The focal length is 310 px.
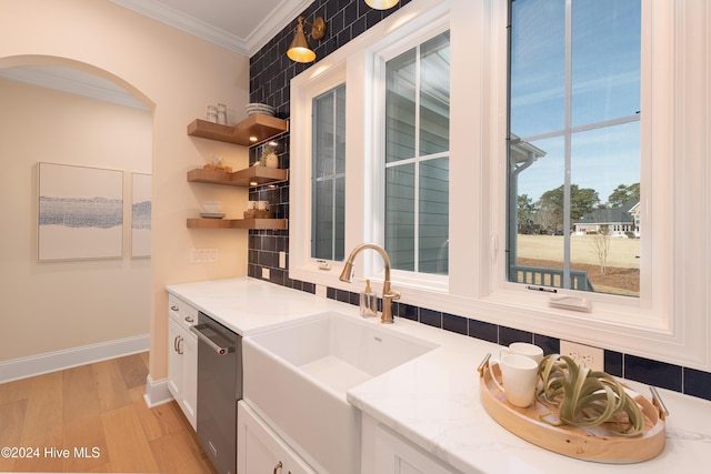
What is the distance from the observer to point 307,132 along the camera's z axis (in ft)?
7.19

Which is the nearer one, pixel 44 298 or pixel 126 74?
pixel 126 74

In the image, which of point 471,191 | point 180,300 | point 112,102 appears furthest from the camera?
point 112,102

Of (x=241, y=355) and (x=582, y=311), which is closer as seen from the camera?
(x=582, y=311)

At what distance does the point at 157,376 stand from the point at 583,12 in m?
3.14

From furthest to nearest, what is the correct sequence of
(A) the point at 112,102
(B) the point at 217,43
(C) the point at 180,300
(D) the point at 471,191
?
(A) the point at 112,102 > (B) the point at 217,43 > (C) the point at 180,300 > (D) the point at 471,191

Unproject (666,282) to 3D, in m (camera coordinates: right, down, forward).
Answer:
(0.88, 0.13, 0.87)

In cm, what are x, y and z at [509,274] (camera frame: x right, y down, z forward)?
(61, 15, 121)

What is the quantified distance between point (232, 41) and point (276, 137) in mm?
988

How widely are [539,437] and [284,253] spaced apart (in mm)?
1910

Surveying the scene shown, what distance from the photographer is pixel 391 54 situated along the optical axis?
65.8 inches

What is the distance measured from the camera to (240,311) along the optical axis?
1.58 metres

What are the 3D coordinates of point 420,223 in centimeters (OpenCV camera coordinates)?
(33, -7, 156)

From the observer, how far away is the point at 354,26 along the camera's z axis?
1729 millimetres

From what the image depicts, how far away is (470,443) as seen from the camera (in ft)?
2.05

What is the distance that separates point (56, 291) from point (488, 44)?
384 centimetres

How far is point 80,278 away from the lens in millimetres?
2910

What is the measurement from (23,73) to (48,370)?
258 cm

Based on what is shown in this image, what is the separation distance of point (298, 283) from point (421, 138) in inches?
48.8

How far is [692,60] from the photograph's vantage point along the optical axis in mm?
800

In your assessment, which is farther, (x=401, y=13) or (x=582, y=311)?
(x=401, y=13)

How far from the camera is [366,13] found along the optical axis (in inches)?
65.5

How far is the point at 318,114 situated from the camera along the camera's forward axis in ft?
7.16
